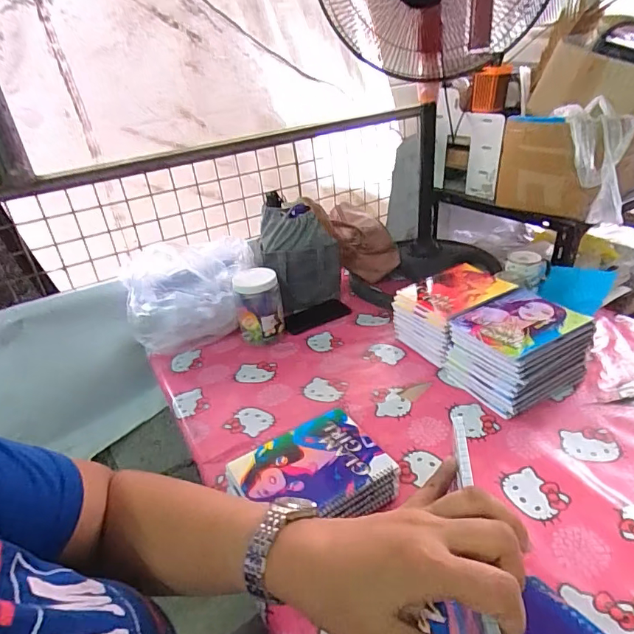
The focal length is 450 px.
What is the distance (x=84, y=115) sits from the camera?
3.435ft

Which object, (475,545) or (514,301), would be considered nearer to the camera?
(475,545)

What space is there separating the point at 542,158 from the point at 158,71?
950 mm

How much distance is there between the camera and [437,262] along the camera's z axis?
1.18m

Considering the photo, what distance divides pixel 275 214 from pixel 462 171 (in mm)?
657

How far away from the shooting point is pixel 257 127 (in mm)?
1280

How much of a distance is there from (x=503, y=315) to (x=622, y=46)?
0.68m

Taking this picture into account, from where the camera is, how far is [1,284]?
938mm

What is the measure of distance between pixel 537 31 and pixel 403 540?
1455 millimetres

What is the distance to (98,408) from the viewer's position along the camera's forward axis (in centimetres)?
106.4

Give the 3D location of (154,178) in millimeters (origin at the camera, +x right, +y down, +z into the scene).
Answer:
(-364, -309, 1016)

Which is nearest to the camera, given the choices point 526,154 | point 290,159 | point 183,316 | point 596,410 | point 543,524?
point 543,524

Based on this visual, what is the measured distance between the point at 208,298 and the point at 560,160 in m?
0.82

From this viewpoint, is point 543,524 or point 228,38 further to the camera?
point 228,38

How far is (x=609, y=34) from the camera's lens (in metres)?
0.97

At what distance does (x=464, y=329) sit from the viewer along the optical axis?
0.80 meters

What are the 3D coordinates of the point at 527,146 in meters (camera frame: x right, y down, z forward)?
(0.495, -0.402, 1.069)

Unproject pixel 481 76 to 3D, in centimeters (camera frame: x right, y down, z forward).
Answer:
(42.2, -61.7, 116.4)

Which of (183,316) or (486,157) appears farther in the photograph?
(486,157)

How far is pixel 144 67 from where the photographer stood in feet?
3.68

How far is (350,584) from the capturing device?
0.24 m

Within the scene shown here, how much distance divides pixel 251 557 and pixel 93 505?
162mm

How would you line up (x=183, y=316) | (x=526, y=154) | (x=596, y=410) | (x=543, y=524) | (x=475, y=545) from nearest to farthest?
(x=475, y=545) → (x=543, y=524) → (x=596, y=410) → (x=183, y=316) → (x=526, y=154)
